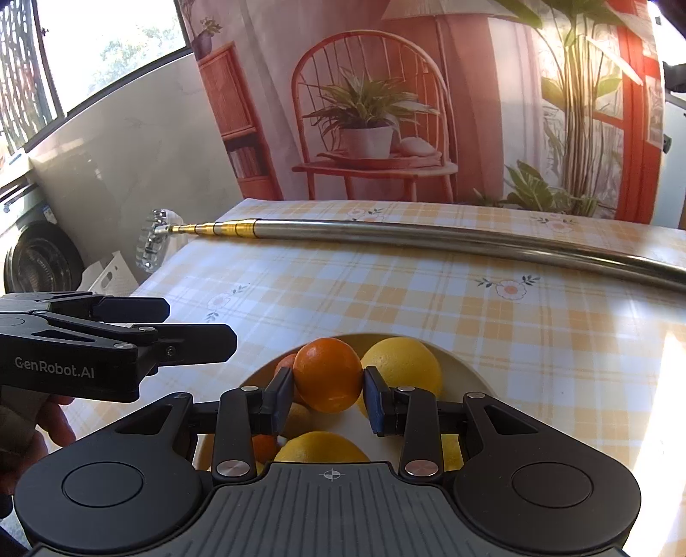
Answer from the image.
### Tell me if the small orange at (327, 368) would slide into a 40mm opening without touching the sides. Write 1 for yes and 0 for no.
1

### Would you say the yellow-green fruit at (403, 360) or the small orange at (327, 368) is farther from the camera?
The yellow-green fruit.

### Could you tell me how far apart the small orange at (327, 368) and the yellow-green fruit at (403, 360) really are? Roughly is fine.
7cm.

